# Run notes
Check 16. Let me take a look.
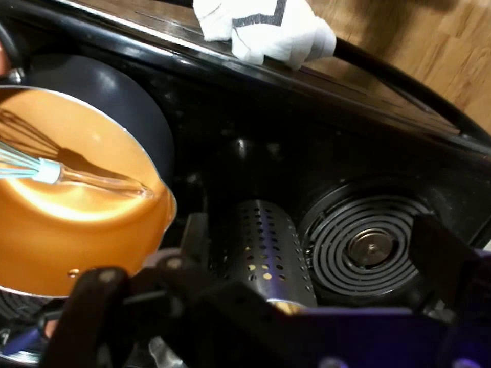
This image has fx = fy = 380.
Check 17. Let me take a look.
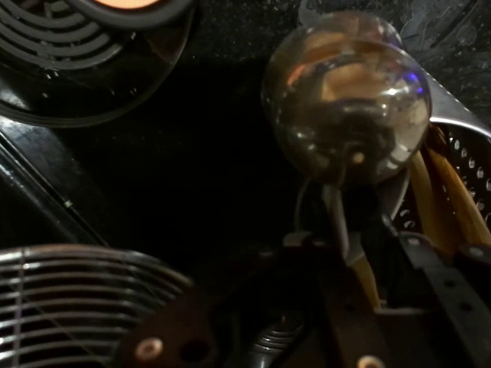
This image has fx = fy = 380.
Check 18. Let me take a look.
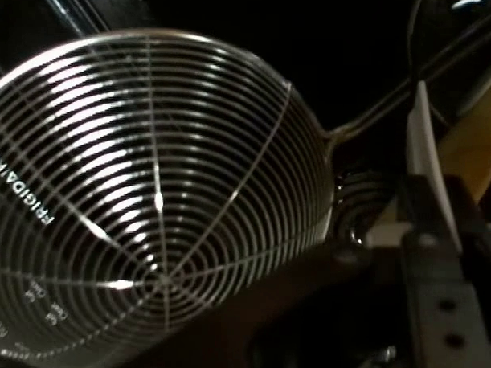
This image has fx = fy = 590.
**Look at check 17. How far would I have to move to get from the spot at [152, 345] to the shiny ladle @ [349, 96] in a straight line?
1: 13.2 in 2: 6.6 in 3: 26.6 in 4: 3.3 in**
4

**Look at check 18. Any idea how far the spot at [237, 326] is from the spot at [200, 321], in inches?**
0.3 in

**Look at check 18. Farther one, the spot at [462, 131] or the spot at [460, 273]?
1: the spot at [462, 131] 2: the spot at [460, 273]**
1

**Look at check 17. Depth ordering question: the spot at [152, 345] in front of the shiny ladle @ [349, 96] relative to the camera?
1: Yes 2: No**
1

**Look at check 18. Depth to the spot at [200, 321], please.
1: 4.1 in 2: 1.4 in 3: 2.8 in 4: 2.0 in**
1

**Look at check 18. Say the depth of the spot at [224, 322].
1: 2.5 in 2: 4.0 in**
2

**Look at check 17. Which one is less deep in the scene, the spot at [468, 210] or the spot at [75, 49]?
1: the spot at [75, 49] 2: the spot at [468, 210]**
2

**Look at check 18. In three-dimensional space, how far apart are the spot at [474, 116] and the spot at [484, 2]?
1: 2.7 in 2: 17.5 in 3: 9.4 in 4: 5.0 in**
1

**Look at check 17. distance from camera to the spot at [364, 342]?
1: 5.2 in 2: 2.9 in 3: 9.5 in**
2

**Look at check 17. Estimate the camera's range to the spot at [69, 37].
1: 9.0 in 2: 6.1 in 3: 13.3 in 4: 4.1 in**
3

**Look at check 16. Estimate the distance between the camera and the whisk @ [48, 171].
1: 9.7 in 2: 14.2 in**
2

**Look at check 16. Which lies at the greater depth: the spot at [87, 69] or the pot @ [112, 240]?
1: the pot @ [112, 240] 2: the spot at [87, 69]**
1

